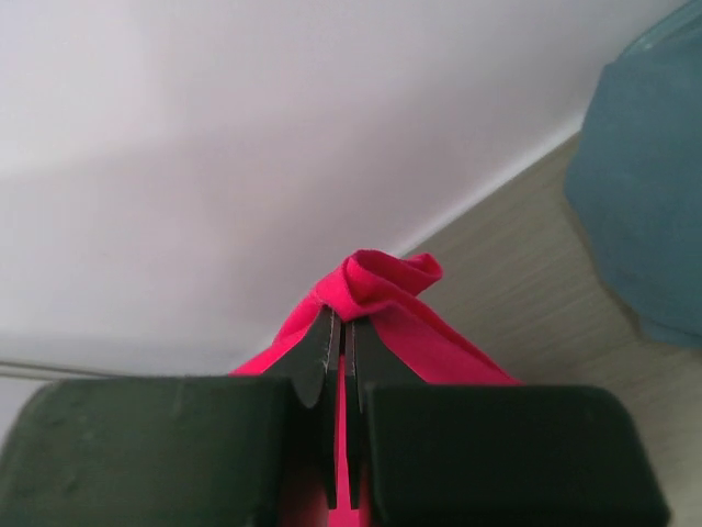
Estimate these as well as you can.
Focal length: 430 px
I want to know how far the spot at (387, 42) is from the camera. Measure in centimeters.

about 42.8cm

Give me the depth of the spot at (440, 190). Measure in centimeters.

about 62.5cm

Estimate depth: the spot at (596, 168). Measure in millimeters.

about 379mm

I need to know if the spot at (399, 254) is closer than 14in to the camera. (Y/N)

N

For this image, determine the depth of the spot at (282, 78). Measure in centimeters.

about 44.1cm

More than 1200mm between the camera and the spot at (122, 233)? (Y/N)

N

